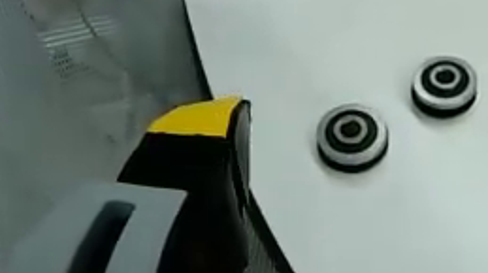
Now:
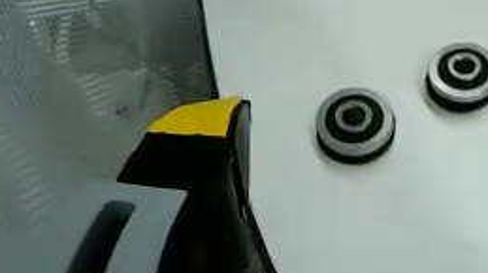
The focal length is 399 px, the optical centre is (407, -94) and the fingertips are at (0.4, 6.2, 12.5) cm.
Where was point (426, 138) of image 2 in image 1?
[415, 144]
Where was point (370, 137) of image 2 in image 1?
[366, 148]
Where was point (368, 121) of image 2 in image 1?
[363, 133]
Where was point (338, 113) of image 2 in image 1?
[336, 127]
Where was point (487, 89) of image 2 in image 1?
[467, 96]
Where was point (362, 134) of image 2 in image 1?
[359, 145]
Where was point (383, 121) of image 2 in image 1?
[377, 132]
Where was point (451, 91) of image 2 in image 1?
[434, 99]
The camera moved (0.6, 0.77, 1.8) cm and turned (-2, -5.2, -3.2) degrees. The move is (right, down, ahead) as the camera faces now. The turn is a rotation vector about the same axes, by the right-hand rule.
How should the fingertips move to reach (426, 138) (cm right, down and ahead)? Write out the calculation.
Match in image 1: (415, 144)
Lens distortion: too large to triangulate
Estimated depth ≈ 19.3 cm
Right of the camera ≈ 1.1 cm
Down from the camera ≈ 12.8 cm
Offset = (right, down, depth) − fingertips = (1.1, 12.8, 19.3) − (0.4, 6.2, 12.5) = (0.7, 6.6, 6.8) cm
Between the fingers? no
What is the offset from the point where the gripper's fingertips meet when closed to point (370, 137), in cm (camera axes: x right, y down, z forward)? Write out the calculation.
Match in image 1: (366, 148)
Lens distortion: too large to triangulate
Estimated depth ≈ 17.7 cm
Right of the camera ≈ -1.9 cm
Down from the camera ≈ 11.7 cm
Offset = (right, down, depth) − fingertips = (-1.9, 11.7, 17.7) − (0.4, 6.2, 12.5) = (-2.3, 5.5, 5.2) cm
Between the fingers? no
